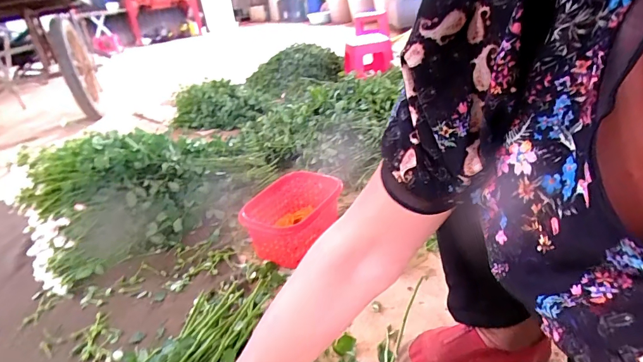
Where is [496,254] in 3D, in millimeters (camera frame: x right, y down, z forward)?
(124, 52, 273)

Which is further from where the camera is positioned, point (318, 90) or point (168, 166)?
point (318, 90)

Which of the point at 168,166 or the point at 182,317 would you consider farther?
the point at 168,166

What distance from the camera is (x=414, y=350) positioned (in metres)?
0.612

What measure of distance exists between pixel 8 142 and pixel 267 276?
7.211 ft

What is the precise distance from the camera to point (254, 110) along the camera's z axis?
1780 mm

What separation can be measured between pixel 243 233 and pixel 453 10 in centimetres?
87.5

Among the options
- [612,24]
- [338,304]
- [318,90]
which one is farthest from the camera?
[318,90]

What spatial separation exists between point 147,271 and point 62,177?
0.301 meters

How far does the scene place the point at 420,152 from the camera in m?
0.277

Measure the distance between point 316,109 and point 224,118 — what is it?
517 mm

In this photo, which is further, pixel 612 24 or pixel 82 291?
pixel 82 291

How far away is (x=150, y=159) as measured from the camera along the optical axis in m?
1.075

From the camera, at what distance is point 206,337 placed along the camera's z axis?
2.093ft

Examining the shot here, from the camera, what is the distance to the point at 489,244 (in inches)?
11.03

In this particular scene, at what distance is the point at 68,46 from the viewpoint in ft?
6.719

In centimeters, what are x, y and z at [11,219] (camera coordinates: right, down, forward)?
(-93.7, 11.8, 116.7)

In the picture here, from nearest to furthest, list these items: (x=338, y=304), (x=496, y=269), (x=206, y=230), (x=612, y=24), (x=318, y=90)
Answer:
(x=612, y=24) → (x=496, y=269) → (x=338, y=304) → (x=206, y=230) → (x=318, y=90)

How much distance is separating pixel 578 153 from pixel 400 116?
123 mm

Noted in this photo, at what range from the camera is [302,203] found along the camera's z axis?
1.067 metres

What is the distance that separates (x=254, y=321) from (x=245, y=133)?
1060 mm

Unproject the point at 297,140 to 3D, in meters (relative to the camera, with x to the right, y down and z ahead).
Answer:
(-0.083, -0.140, 1.350)

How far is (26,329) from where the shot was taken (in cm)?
80.4
